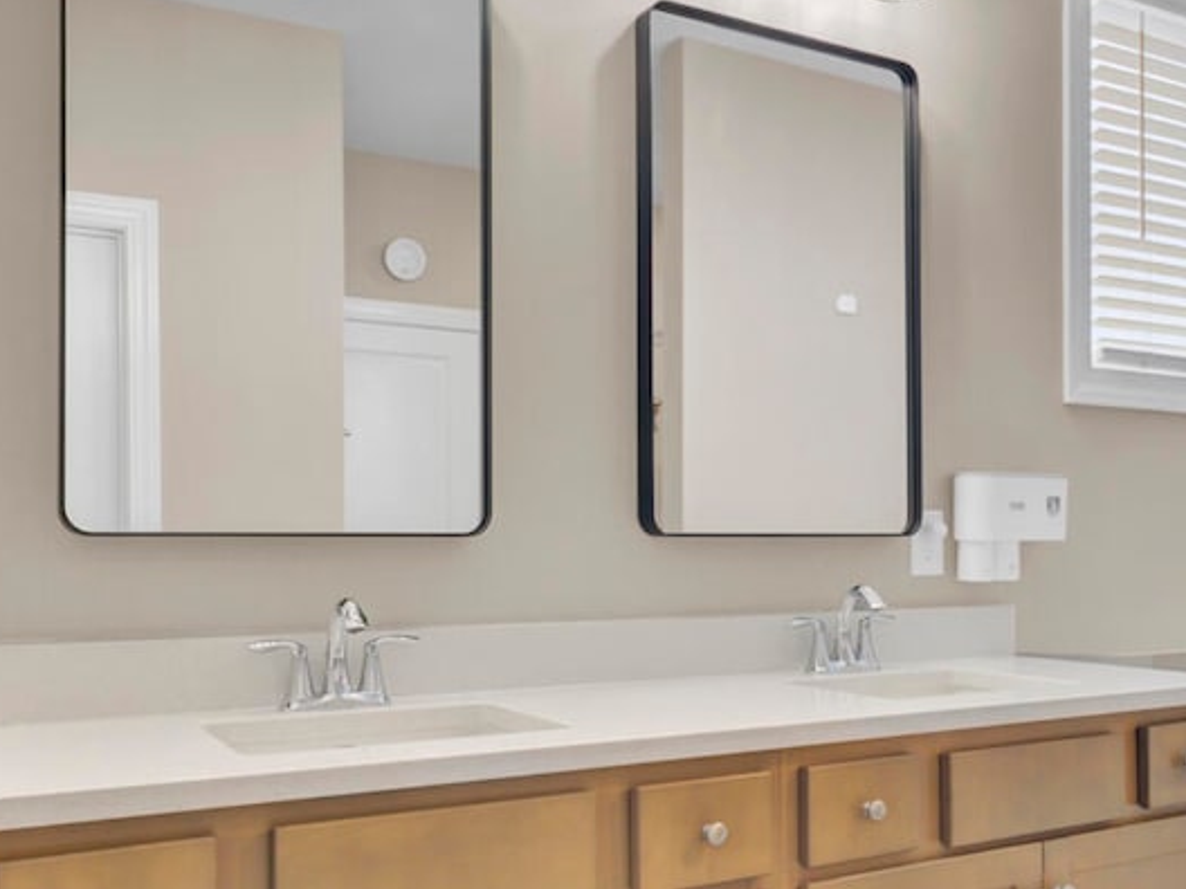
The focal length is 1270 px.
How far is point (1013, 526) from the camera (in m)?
2.492
